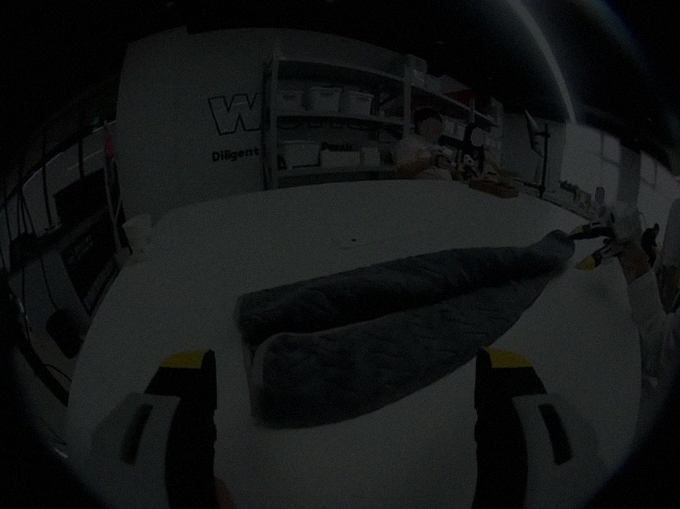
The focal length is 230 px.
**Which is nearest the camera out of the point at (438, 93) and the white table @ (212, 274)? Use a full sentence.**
In the depth comparison of the point at (438, 93) and the white table @ (212, 274), the closer one is the white table @ (212, 274).

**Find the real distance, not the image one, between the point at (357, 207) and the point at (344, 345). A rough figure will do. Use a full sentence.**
The point at (344, 345) lies at a distance from the point at (357, 207) of about 20 inches.

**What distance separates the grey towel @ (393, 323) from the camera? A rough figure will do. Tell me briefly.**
The grey towel @ (393, 323) is at a depth of 8 inches.

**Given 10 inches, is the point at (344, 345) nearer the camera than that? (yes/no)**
Yes

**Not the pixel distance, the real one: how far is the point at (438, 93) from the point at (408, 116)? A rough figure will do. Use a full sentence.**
distance from the point at (438, 93) to the point at (408, 116) is roughly 31 inches

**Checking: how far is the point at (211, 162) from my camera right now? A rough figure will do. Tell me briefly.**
The scene depth at the point at (211, 162) is 78 inches.

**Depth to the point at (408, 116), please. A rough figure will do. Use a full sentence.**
Looking through the camera, the point at (408, 116) is about 84 inches away.

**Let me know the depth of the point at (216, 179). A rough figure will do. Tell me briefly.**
The depth of the point at (216, 179) is 82 inches.

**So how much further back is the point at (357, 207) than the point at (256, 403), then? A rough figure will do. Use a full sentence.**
Relative to the point at (256, 403), the point at (357, 207) is further back by 20 inches.

